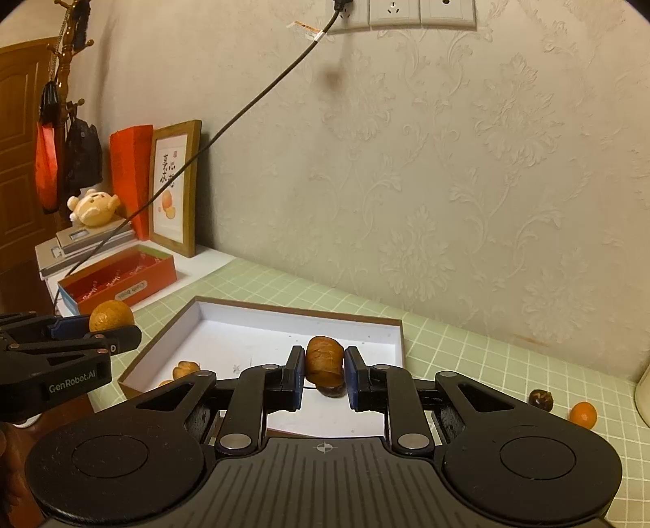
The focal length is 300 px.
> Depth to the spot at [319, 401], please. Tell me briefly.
About 34.9cm from the camera.
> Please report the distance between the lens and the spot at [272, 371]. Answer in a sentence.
It's 9.9cm away.
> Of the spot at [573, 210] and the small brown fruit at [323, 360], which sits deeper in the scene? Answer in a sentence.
I'd go with the spot at [573, 210].
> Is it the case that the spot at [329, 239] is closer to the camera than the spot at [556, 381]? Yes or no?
No
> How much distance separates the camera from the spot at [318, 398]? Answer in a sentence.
It's roughly 35.2cm from the lens.
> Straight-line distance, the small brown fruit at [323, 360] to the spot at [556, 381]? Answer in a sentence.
It comes to 43.4cm.
